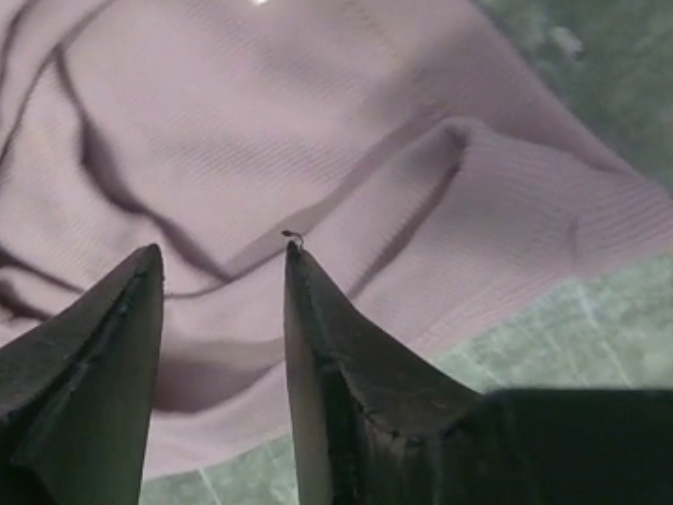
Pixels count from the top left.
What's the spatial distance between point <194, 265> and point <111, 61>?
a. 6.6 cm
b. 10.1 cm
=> a.
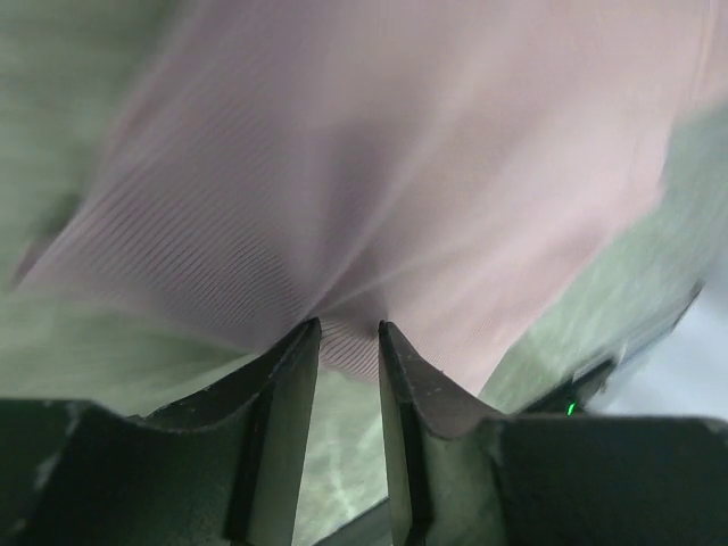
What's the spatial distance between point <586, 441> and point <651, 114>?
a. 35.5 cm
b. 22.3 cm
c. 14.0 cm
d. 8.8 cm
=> b.
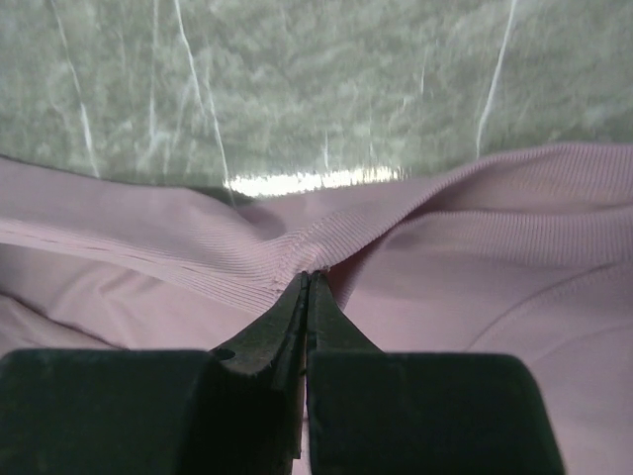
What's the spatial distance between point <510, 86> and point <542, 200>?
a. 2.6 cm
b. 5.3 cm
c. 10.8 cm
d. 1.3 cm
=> b.
